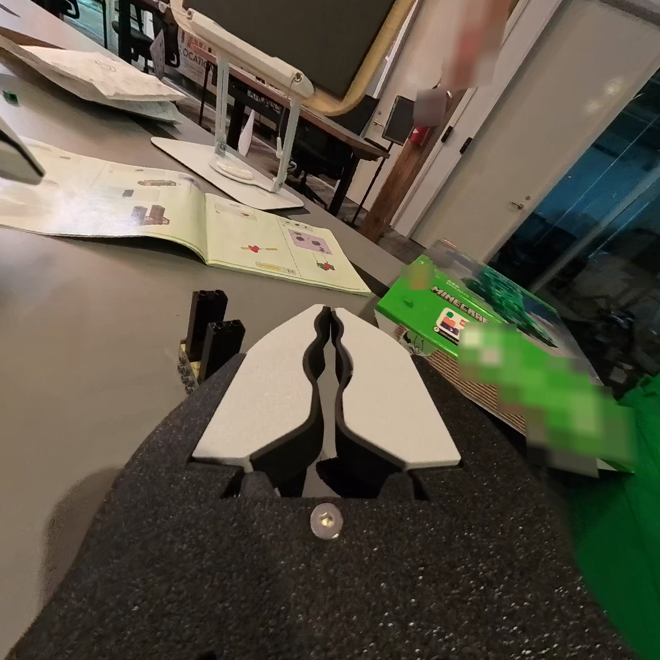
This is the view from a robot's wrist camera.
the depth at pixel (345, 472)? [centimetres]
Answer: Estimated at 17.2 cm.
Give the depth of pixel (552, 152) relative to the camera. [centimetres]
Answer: The camera is 275.0 cm from pixel (552, 152).
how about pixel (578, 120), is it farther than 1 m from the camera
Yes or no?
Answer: Yes.
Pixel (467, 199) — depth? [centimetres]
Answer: It's about 322.7 cm away.
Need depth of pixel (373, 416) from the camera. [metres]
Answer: I'd say 0.074 m.
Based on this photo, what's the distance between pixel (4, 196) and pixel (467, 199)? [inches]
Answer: Close to 150.0 in.
